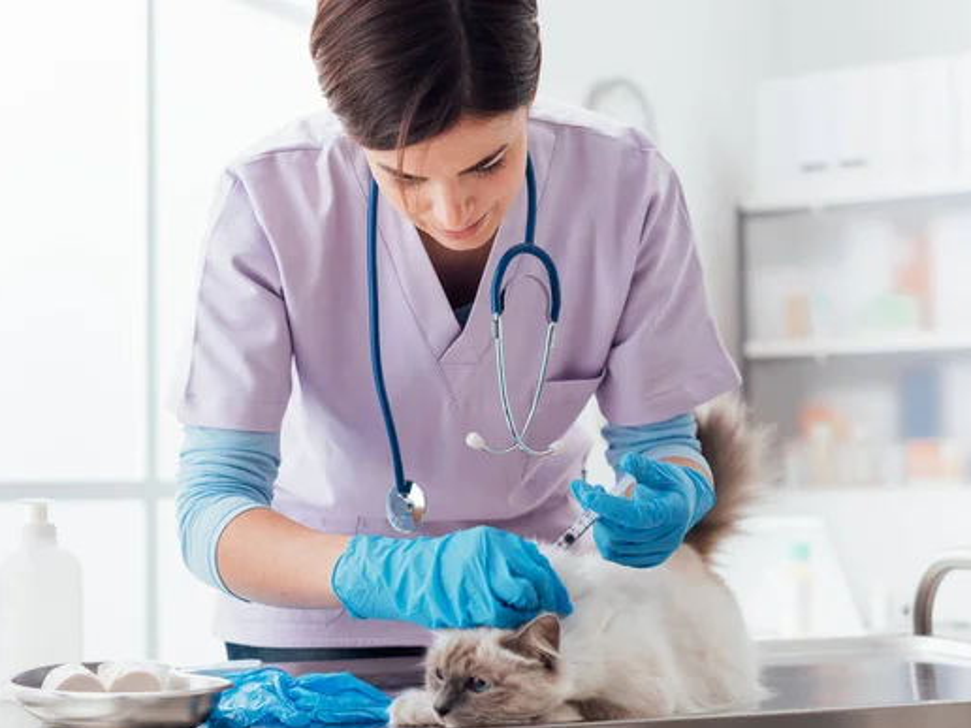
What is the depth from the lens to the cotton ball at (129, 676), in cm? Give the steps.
Opposite edges: (97, 676), (159, 676)
Actual size across the view ≈ 4.8 cm
Apparent size = 159 − 97 = 62 px
Focal length ≈ 1290 px
Depth = focal length × actual size ÷ apparent size = 1290 × 4.8 ÷ 62 = 99.9 cm
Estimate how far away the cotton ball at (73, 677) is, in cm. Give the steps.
Opposite edges: (42, 685), (105, 687)
Actual size across the view ≈ 4.9 cm
Apparent size = √((105 − 42)² + (687 − 685)²) = 63 px
Depth = focal length × actual size ÷ apparent size = 1290 × 4.9 ÷ 63 = 100.3 cm
